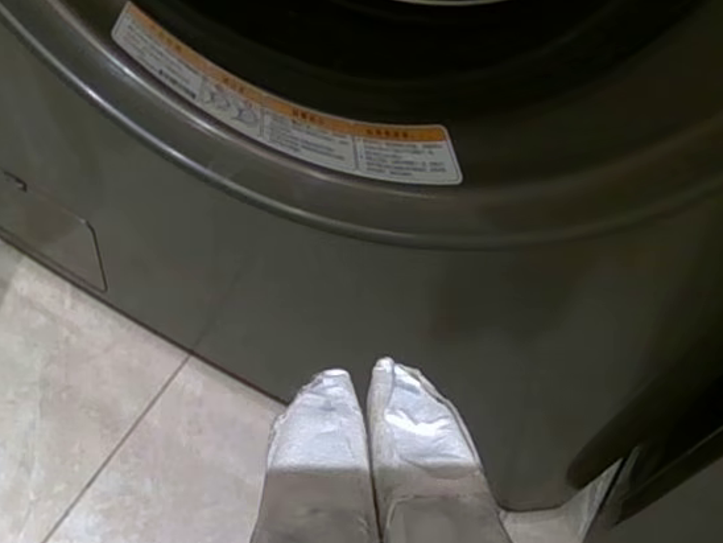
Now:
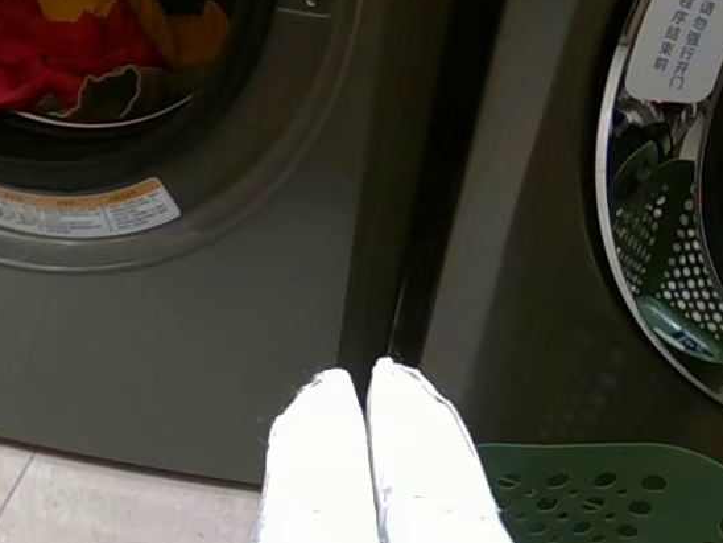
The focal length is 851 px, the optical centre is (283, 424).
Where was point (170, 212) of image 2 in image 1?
[449, 175]
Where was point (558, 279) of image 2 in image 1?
out of view
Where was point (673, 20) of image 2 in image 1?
out of view
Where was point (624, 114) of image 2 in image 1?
out of view
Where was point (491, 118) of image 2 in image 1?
out of view
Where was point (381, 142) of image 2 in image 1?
out of view
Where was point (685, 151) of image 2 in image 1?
out of view
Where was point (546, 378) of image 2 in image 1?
out of view
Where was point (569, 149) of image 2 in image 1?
out of view
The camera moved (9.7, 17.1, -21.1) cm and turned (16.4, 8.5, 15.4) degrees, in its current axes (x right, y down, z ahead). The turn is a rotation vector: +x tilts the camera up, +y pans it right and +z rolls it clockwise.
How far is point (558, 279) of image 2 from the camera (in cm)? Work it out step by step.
In image 1: out of view, so can't triangulate
Estimated depth: about 63.5 cm
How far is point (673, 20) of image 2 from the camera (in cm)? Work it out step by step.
In image 1: out of view, so can't triangulate
Estimated depth: about 47.7 cm
